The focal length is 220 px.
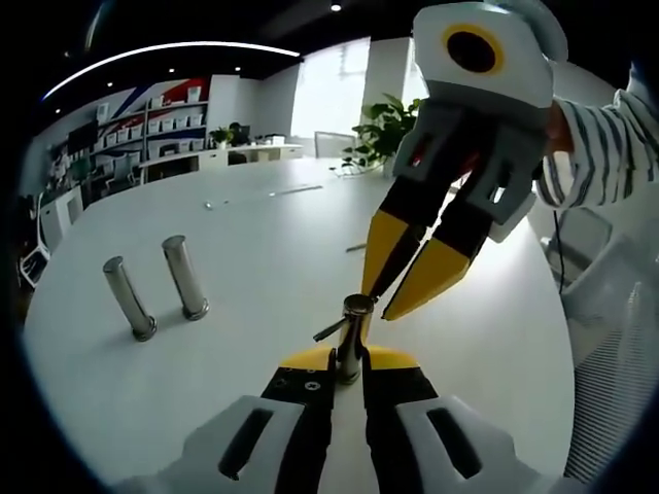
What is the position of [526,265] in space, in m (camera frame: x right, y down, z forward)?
(0.335, 0.026, 0.295)

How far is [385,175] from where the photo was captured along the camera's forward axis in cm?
83.2

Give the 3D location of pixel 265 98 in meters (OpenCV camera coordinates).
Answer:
(-1.834, -3.545, 3.878)

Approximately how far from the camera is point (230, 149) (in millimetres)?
2318

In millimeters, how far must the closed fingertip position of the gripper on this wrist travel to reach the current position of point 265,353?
60

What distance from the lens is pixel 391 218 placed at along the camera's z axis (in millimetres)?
108

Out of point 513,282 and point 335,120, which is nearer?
point 513,282

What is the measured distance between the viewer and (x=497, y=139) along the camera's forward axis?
0.274 feet

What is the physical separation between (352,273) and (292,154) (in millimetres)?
3166

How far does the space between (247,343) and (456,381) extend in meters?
0.152

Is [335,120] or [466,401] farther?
[335,120]

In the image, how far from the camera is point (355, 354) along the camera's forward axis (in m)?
0.107

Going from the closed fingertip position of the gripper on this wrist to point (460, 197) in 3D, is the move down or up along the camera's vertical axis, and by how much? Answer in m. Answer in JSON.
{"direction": "up", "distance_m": 0.085}

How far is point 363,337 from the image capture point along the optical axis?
0.101 metres

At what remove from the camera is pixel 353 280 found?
0.708 feet

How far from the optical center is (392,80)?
2.072 metres

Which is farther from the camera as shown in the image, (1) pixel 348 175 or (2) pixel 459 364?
(1) pixel 348 175

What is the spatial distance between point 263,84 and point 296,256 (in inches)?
223.20

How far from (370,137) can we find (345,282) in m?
0.719

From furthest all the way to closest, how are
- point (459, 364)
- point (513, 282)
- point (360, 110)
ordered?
point (360, 110)
point (513, 282)
point (459, 364)

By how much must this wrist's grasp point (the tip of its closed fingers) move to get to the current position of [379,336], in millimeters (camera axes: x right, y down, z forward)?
(23, 7, 41)

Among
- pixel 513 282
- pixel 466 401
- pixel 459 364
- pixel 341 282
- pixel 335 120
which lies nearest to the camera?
pixel 466 401

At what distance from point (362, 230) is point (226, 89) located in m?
5.431

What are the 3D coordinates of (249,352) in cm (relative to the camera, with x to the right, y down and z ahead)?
(-6.5, 6.9, 12.7)

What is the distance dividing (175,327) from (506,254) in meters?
0.479

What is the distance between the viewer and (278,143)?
3.236 m

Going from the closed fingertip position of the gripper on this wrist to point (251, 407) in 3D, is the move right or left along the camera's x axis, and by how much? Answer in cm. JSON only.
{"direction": "left", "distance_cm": 3.3}
